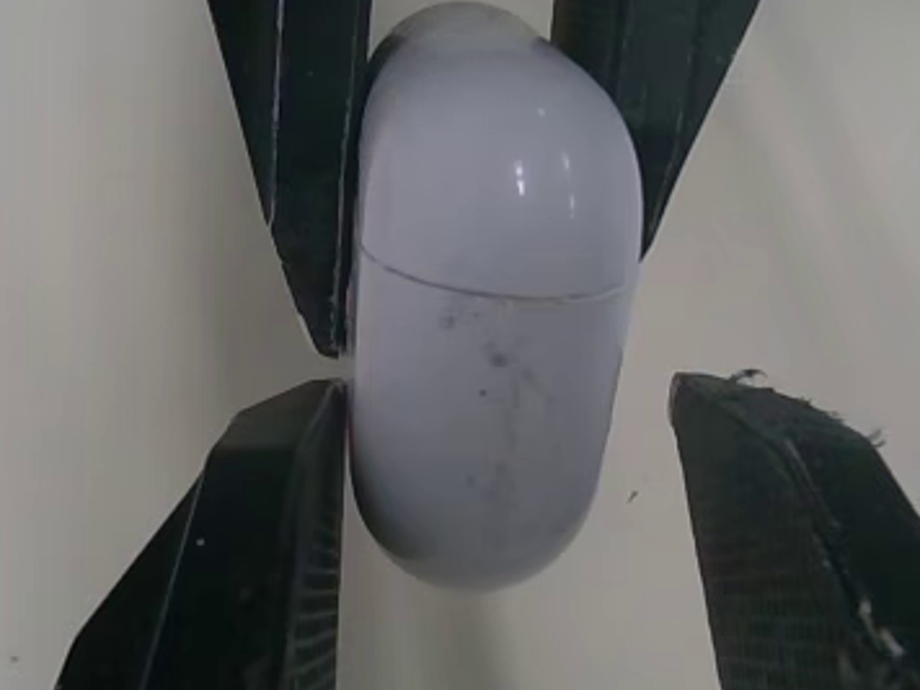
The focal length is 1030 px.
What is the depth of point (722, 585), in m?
0.080
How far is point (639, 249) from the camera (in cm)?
8.2
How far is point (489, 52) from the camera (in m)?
0.084
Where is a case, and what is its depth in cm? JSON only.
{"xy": [484, 326], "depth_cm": 7.5}
